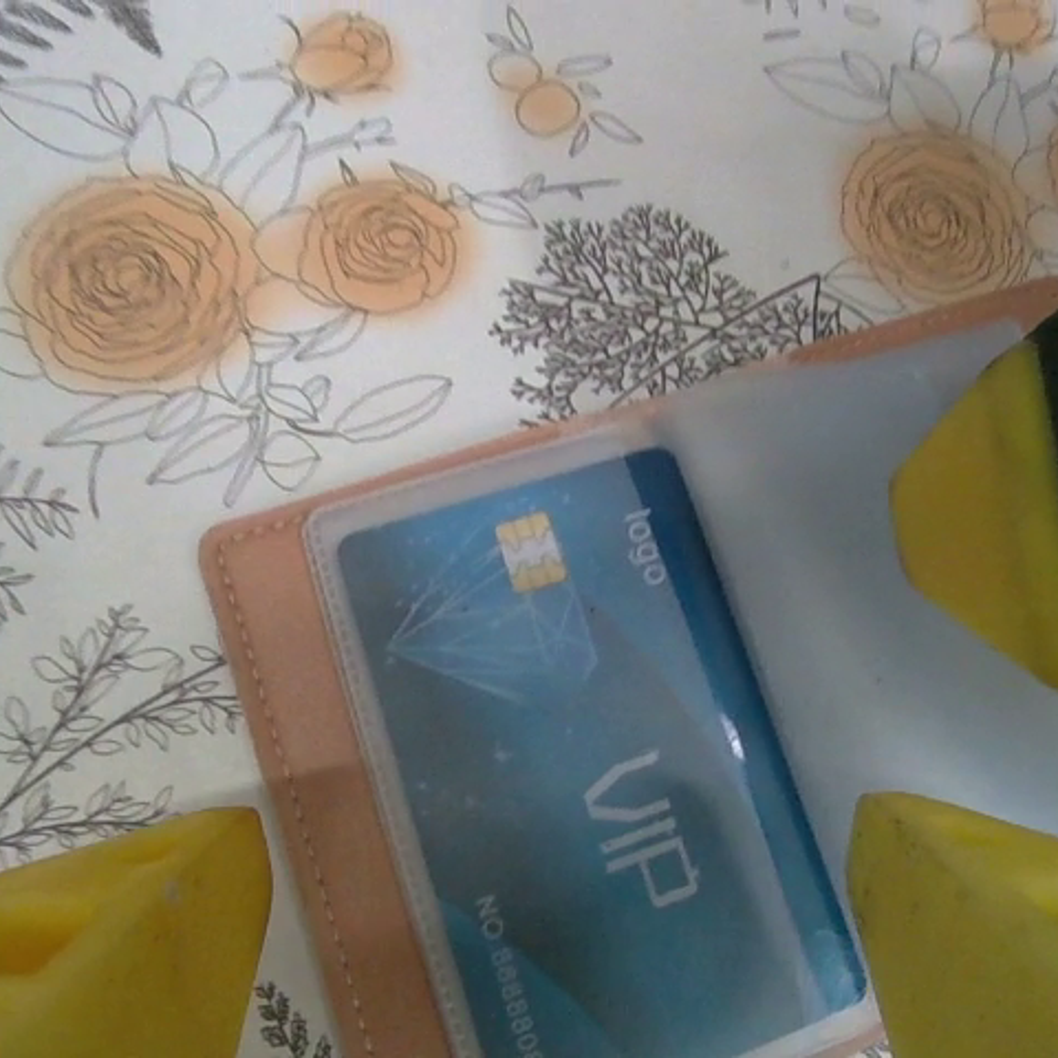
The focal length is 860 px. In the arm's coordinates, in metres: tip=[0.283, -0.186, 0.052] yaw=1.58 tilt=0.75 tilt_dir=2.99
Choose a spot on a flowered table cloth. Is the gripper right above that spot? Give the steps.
Flowered table cloth: pixel (179, 265)
Going straight down, the gripper lands at: (524, 828)
Error right in the picture ≈ -0.059 m
Error up in the picture ≈ 0.092 m
Picture right, in the arm's axes = (cos(yaw), sin(yaw)) = (cos(1.58), sin(1.58)) = (-0.009, 1.000)
Picture up, in the arm's axes = (-sin(yaw), cos(yaw)) = (-1.000, -0.009)
Move = error right · picture right + error up · picture up = -0.059 · (-0.009, 1.000) + 0.092 · (-1.000, -0.009) = (-0.091, -0.060) m
New position = tip + move = (0.283, -0.186) + (-0.091, -0.060) = (0.192, -0.246) m
Length of the move = √((-0.091)² + (-0.060)²) = 0.109 m
Lined up (within 0.02 m)? 0.109 ≥ 0.02, so no
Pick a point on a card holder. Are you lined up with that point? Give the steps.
Card holder: pixel (880, 695)
Going straight down, the gripper lands at: (524, 828)
Error right in the picture ≈ 0.056 m
Error up in the picture ≈ 0.019 m
Picture right, in the arm's axes = (cos(yaw), sin(yaw)) = (cos(1.58), sin(1.58)) = (-0.009, 1.000)
Picture up, in the arm's axes = (-sin(yaw), cos(yaw)) = (-1.000, -0.009)
Move = error right · picture right + error up · picture up = 0.056 · (-0.009, 1.000) + 0.019 · (-1.000, -0.009) = (-0.020, 0.056) m
New position = tip + move = (0.283, -0.186) + (-0.020, 0.056) = (0.263, -0.130) m
Length of the move = √((-0.020)² + 0.056²) = 0.059 m
Lined up (within 0.02 m)? 0.059 ≥ 0.02, so no
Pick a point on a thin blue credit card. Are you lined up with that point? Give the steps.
Thin blue credit card: pixel (627, 869)
Going straight down, the gripper lands at: (524, 828)
Error right in the picture ≈ 0.015 m
Error up in the picture ≈ -0.006 m
Picture right, in the arm's axes = (cos(yaw), sin(yaw)) = (cos(1.58), sin(1.58)) = (-0.009, 1.000)
Picture up, in the arm's axes = (-sin(yaw), cos(yaw)) = (-1.000, -0.009)
Move = error right · picture right + error up · picture up = 0.015 · (-0.009, 1.000) + (-0.006) · (-1.000, -0.009) = (0.006, 0.015) m
New position = tip + move = (0.283, -0.186) + (0.006, 0.015) = (0.289, -0.171) m
Length of the move = √(0.006² + 0.015²) = 0.016 m
Lined up (within 0.02 m)? 0.016 < 0.02, so yes
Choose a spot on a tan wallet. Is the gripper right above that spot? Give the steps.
Tan wallet: pixel (263, 589)
Going straight down, the gripper lands at: (524, 828)
Error right in the picture ≈ -0.041 m
Error up in the picture ≈ 0.036 m
Picture right, in the arm's axes = (cos(yaw), sin(yaw)) = (cos(1.58), sin(1.58)) = (-0.009, 1.000)
Picture up, in the arm's axes = (-sin(yaw), cos(yaw)) = (-1.000, -0.009)
Move = error right · picture right + error up · picture up = -0.041 · (-0.009, 1.000) + 0.036 · (-1.000, -0.009) = (-0.036, -0.041) m
New position = tip + move = (0.283, -0.186) + (-0.036, -0.041) = (0.247, -0.227) m
Length of the move = √((-0.036)² + (-0.041)²) = 0.055 m
Lined up (within 0.02 m)? 0.055 ≥ 0.02, so no
